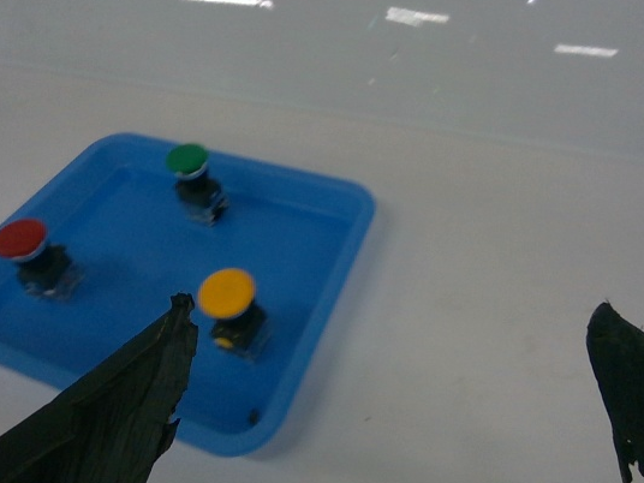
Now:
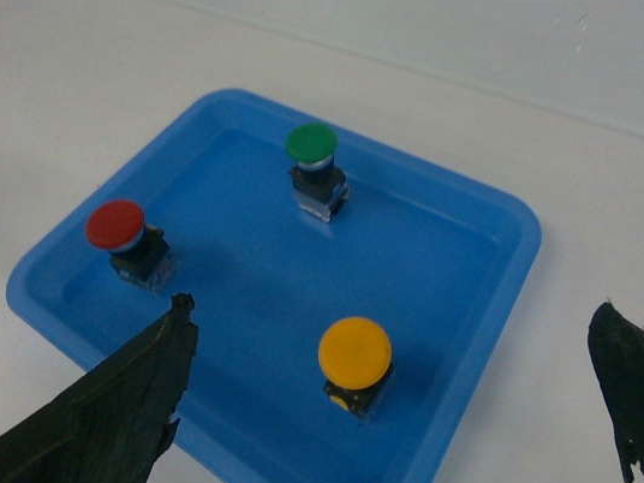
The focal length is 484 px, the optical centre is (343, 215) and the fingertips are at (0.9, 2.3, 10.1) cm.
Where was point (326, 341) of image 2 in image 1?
[204, 289]
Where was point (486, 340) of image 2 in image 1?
[334, 284]
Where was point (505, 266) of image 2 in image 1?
[347, 234]
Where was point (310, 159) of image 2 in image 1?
[187, 169]
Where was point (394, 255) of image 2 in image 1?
[267, 242]
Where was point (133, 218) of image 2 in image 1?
[37, 230]
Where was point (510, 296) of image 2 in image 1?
[351, 252]
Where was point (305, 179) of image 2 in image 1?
[188, 190]
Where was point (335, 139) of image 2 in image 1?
[207, 153]
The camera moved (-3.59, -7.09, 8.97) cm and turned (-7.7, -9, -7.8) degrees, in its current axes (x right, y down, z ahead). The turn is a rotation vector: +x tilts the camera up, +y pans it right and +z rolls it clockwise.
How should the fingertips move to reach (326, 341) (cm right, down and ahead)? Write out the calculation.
Match in image 1: (204, 289)
Lens distortion: small
With the camera's turn undone = (204, 289) rotated by (7.7, 9, 7.8) degrees = (280, 209)
Parallax in y = 209 − 341 = -132 px
Pixels from centre = 209 − 215 = -6 px
Depth = (focal length × move down − pixels from centre × move ahead) / parallax = (484 × (-7.09) − (-6) × 8.97) / (-132) = (-3431.56 − (-53.82)) / (-132) = -3377.74 / (-132) = 25.6 cm
Right of the camera = (x − centre x) × depth / focal length = (326 − 343) × 25.6 / 484 = -0.9 cm
Down from the camera = (y − centre y) × depth / focal length = (341 − 215) × 25.6 / 484 = 6.7 cm
Offset = (right, down, depth) − fingertips = (-0.9, 6.7, 25.6) − (0.9, 2.3, 10.1) = (-1.8, 4.4, 15.5) cm
If I closed now, would that point be between the fingertips? no
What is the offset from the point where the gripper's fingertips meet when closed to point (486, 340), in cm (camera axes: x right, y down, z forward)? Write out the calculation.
Match in image 1: (334, 284)
Lens distortion: small
With the camera's turn undone = (334, 284) rotated by (7.7, 9, 7.8) degrees = (405, 222)
Parallax in y = 222 − 340 = -118 px
Pixels from centre = 222 − 215 = 7 px
Depth = (focal length × move down − pixels from centre × move ahead) / parallax = (484 × (-7.09) − 7 × 8.97) / (-118) = (-3431.56 − 62.79) / (-118) = -3494.35 / (-118) = 29.6 cm
Right of the camera = (x − centre x) × depth / focal length = (486 − 343) × 29.6 / 484 = 8.7 cm
Down from the camera = (y − centre y) × depth / focal length = (340 − 215) × 29.6 / 484 = 7.6 cm
Offset = (right, down, depth) − fingertips = (8.7, 7.6, 29.6) − (0.9, 2.3, 10.1) = (7.8, 5.3, 19.5) cm
If I closed now, would that point be between the fingertips? no
